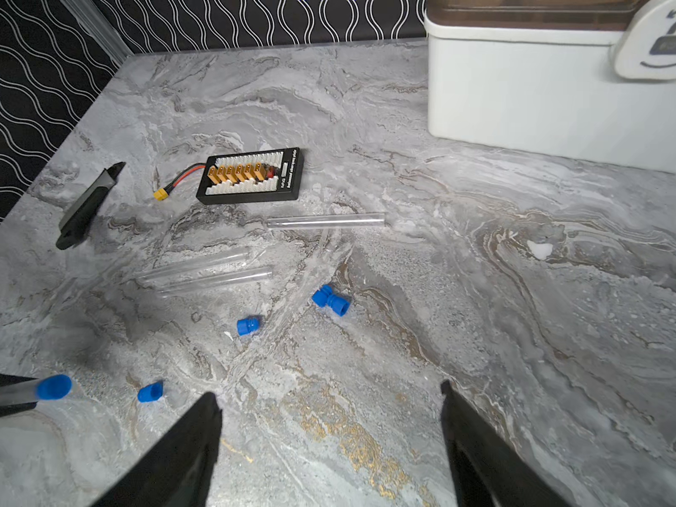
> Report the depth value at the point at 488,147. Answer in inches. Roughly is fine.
Looks like 13 in.
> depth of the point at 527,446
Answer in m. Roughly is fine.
0.22 m from the camera.
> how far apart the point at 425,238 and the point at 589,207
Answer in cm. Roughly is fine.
About 16 cm.
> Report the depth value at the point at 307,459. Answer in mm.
Its depth is about 251 mm.
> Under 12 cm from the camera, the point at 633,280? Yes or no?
no
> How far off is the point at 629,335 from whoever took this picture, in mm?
That's 237 mm.
